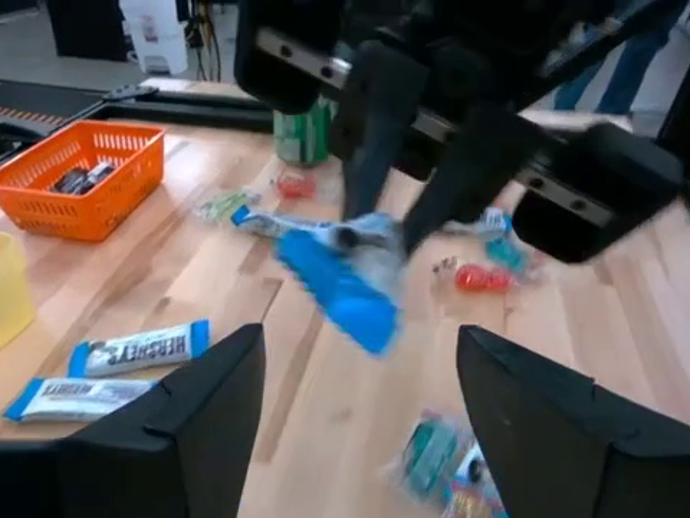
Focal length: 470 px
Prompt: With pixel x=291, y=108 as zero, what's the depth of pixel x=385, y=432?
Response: 2.1 inches

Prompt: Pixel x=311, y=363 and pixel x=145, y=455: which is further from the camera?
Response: Pixel x=311, y=363

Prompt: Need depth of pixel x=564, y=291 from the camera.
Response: 15.0 inches

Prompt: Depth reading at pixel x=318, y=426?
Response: 10.9 inches

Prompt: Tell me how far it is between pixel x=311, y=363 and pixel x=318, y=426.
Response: 1.9 inches

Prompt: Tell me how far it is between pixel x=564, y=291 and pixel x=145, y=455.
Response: 15.2 inches

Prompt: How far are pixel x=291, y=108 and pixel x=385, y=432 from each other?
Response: 7.5 inches

